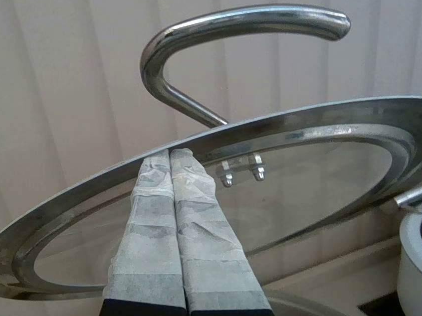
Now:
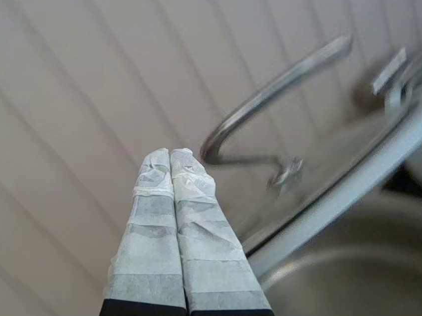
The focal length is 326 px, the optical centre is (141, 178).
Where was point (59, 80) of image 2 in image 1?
[76, 31]
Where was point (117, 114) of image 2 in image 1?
[122, 96]
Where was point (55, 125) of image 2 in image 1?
[52, 75]
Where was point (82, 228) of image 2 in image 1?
[33, 197]
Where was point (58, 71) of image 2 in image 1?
[80, 20]
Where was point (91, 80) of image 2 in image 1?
[111, 47]
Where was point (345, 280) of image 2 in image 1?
out of view
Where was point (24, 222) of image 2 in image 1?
out of view
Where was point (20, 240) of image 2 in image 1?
out of view
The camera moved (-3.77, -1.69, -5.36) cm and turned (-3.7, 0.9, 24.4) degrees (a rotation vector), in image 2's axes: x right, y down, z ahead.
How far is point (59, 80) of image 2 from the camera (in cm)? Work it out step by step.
Same point in image 1: (76, 31)
Lens distortion: small
With the camera's turn undone = (76, 31) rotated by (3.7, -0.9, -24.4) degrees = (8, 48)
Disparity in x = 8 - 59 = -51 px
Pixels from centre = 8 - 141 = -133 px
Depth = (focal length * move right - pixels from centre * move ahead) / disparity = (326 * (-3.77) - (-133) * (-5.36)) / (-51) = (-1229.02 - 712.88) / (-51) = -1941.9 / (-51) = 38.1 cm
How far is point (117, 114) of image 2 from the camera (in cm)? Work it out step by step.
Same point in image 1: (122, 96)
Lens distortion: small
With the camera's turn undone = (122, 96) rotated by (3.7, -0.9, -24.4) degrees = (79, 90)
Disparity in x = 79 - 117 = -38 px
Pixels from centre = 79 - 141 = -62 px
Depth = (focal length * move right - pixels from centre * move ahead) / disparity = (326 * (-3.77) - (-62) * (-5.36)) / (-38) = (-1229.02 - 332.32) / (-38) = -1561.34 / (-38) = 41.1 cm
